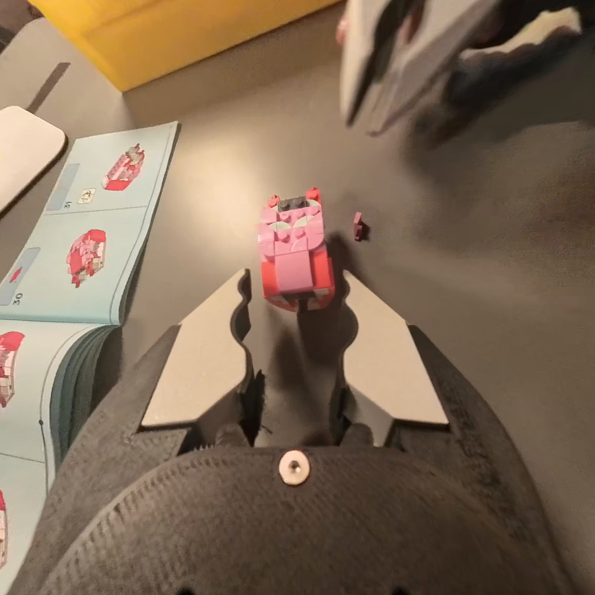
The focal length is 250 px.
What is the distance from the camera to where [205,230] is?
0.627ft

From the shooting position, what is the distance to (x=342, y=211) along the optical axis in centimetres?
17.2

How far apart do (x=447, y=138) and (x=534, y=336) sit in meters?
0.140

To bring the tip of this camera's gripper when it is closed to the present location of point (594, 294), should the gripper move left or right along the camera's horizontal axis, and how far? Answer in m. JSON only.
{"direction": "right", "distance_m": 0.150}

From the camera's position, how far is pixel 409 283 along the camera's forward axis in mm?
147

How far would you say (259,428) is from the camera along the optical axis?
5.44 inches

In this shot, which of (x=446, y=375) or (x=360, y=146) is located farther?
(x=360, y=146)

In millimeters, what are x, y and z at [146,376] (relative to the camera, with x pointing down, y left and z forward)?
(23, 44, 73)

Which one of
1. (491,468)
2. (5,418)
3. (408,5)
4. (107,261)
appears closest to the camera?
(491,468)

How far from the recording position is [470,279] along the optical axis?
0.464 feet

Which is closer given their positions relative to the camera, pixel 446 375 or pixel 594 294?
pixel 446 375

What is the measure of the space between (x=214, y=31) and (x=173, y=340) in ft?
1.034

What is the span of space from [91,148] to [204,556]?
0.347 m

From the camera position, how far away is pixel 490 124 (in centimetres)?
17.0

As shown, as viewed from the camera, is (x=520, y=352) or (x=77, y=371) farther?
(x=77, y=371)

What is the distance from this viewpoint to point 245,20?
0.238m

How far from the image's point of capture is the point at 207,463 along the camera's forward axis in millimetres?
50

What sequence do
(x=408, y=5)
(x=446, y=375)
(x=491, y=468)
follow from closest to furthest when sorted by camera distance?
(x=491, y=468) → (x=446, y=375) → (x=408, y=5)

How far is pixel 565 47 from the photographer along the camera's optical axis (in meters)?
0.178

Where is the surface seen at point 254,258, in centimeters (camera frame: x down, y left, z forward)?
(-2.7, 3.0, 17.4)

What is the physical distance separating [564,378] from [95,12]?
0.419 metres

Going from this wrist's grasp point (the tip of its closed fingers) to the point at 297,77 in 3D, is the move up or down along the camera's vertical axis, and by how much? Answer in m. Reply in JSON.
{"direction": "up", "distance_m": 0.183}

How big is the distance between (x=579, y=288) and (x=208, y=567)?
0.620ft

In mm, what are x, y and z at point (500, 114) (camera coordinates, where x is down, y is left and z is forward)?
(-126, -140, 171)

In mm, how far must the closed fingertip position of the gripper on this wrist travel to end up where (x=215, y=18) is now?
269

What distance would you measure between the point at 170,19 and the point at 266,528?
0.362m

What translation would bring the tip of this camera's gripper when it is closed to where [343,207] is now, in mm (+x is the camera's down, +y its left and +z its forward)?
(-47, -31, 21)
